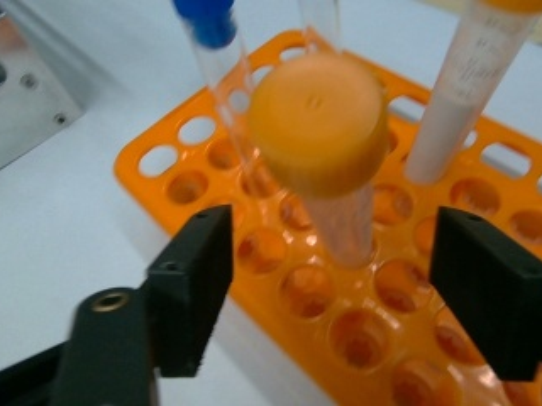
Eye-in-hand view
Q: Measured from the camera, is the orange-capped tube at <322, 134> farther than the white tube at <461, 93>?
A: No
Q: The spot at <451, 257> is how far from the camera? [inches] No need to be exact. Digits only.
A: 3
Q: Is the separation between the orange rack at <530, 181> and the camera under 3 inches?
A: No
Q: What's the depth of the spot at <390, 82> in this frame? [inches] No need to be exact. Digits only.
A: 7
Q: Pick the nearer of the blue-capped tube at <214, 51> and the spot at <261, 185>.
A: blue-capped tube at <214, 51>
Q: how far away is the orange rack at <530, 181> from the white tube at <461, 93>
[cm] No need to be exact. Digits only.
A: 6
